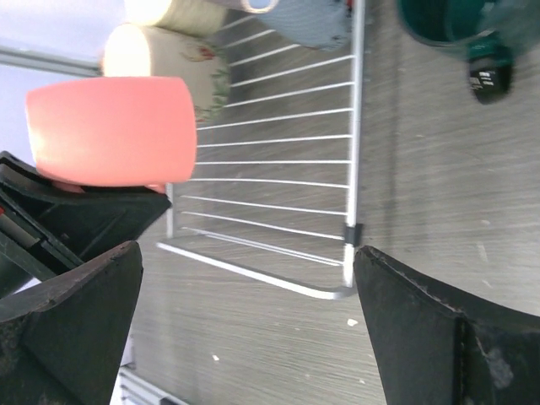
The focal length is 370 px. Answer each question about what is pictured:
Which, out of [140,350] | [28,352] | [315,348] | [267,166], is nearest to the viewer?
[28,352]

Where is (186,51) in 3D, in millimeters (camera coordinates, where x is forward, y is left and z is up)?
(396, 91, 165)

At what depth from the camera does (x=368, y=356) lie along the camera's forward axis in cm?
38.5

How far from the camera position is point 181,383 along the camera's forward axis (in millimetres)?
662

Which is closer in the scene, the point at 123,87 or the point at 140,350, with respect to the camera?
the point at 123,87

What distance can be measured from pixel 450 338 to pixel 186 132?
0.697ft

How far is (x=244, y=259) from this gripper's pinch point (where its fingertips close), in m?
0.371

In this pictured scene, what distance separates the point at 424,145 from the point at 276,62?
213 millimetres

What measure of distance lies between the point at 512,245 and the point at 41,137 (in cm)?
34.6

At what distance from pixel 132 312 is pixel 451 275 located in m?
0.282

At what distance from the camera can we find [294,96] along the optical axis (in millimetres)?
432

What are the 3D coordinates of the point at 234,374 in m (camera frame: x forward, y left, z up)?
(0.547, 0.053, -0.261)

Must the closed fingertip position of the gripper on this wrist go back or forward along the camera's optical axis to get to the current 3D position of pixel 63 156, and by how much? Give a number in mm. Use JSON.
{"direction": "forward", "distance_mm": 80}

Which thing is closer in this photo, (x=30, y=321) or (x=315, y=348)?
(x=30, y=321)

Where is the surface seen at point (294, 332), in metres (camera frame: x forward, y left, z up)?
(0.456, -0.030, -0.163)

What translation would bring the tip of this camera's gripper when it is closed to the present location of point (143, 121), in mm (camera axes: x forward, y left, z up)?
(90, 75, 73)

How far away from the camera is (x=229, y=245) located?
53.4 cm

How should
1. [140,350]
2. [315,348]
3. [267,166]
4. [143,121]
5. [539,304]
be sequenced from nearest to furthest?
[143,121], [539,304], [315,348], [267,166], [140,350]

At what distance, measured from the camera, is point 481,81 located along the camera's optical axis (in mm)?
236

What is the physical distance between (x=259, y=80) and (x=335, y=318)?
1.000 ft

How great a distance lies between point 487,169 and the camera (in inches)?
11.75

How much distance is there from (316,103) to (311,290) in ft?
0.692

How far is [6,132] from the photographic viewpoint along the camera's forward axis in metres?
0.741

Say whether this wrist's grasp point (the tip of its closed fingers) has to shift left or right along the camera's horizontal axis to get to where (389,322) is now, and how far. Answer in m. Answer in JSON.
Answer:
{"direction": "right", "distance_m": 0.046}

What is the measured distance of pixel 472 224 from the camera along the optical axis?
0.308m

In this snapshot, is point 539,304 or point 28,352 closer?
point 28,352

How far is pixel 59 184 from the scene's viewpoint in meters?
0.253
